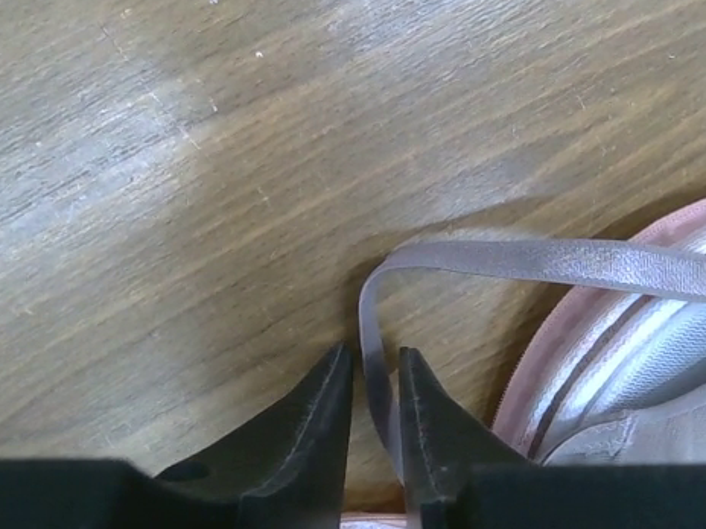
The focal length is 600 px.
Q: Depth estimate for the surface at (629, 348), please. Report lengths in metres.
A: 0.134
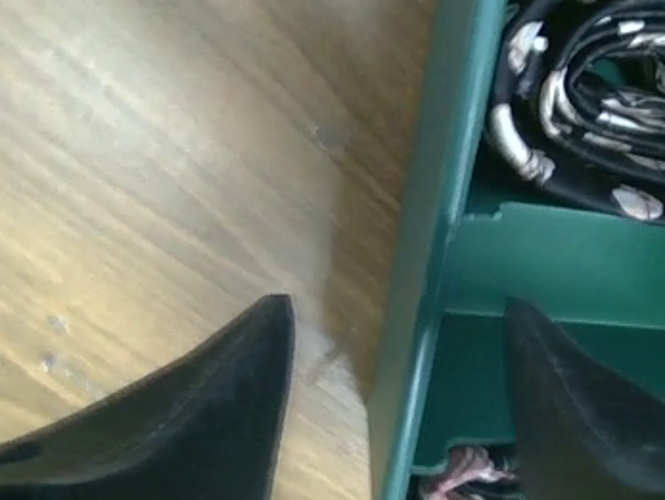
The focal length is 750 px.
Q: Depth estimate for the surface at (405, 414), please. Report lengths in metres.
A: 0.150
